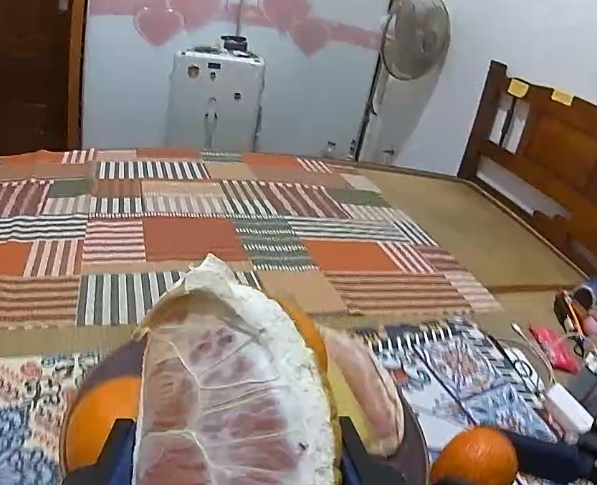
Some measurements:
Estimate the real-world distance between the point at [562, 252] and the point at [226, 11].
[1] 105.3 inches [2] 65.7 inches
[2] 65.7 inches

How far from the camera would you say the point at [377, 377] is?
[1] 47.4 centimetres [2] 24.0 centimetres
[2] 24.0 centimetres

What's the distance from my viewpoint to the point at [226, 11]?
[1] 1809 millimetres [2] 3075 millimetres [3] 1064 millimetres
[1] 1809 millimetres

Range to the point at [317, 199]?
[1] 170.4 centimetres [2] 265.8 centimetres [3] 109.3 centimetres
[3] 109.3 centimetres

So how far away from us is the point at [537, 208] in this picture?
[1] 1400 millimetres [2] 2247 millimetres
[1] 1400 millimetres

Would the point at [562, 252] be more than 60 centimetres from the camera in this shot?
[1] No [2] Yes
[2] Yes

